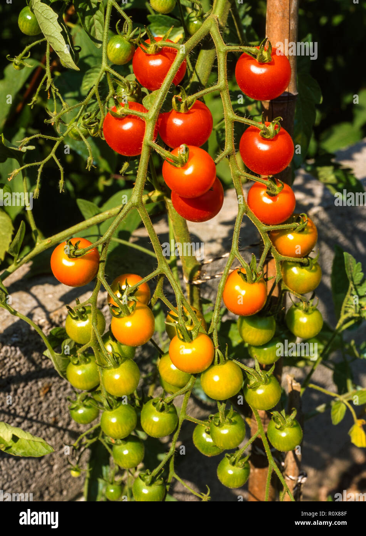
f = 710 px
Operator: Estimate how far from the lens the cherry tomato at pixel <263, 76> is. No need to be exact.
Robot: It's roughly 15 inches from the lens.
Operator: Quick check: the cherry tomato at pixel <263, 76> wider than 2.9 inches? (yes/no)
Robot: no
